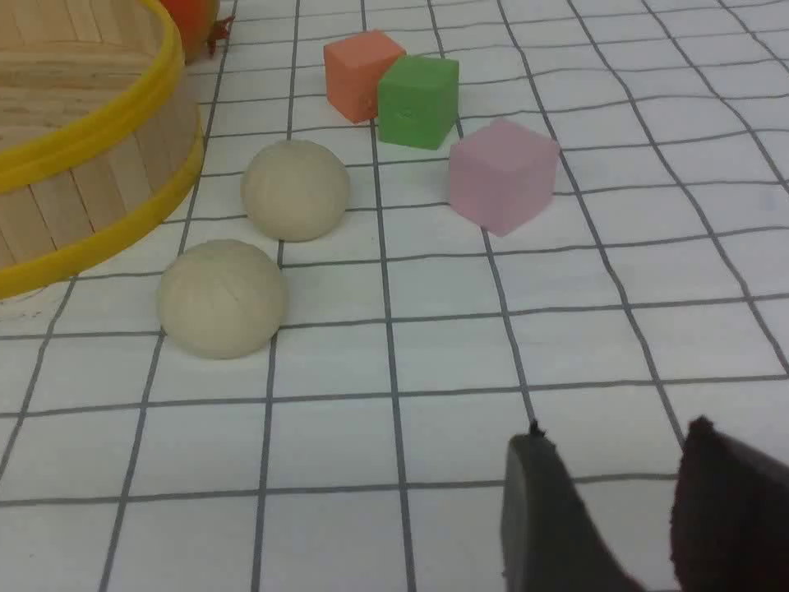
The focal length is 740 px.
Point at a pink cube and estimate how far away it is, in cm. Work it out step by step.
Pixel: (504, 174)
Endpoints: (449, 155), (553, 199)
Size in pixels = sqrt((553 - 449)^2 + (199 - 155)^2) = 113 px
True size: about 5.2 cm
Depth = focal length * true size / size in pixels = 740 * 5.2 / 113 = 34.1 cm
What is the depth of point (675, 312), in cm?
29.2
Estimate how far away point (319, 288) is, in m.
0.315
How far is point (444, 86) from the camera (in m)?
0.375
